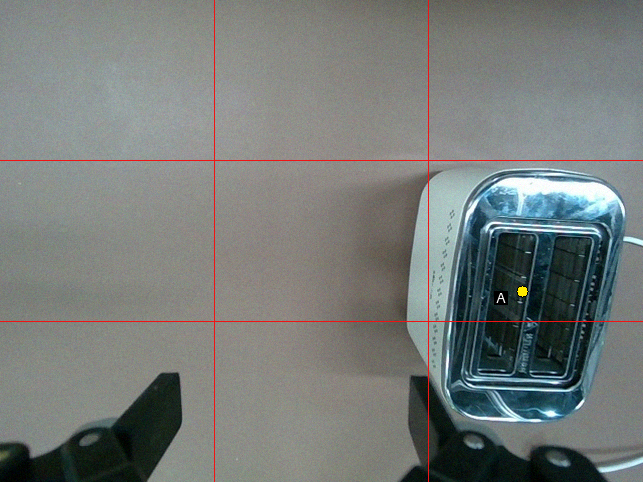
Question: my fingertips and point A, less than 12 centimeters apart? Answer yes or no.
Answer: No

